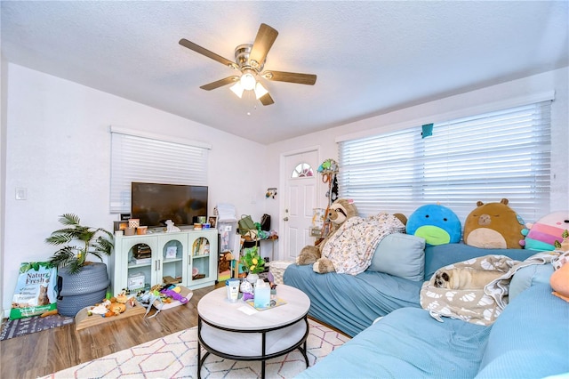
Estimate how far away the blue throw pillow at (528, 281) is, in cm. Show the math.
Opposite edges: (508, 291), (553, 269)
Real size ≈ 28.5 cm
Size in pixels = √((553 - 508)² + (291 - 269)²) = 50 px
Focal length ≈ 250 px
Depth = focal length × real size / size in pixels = 250 × 28.5 / 50 = 142.5 cm
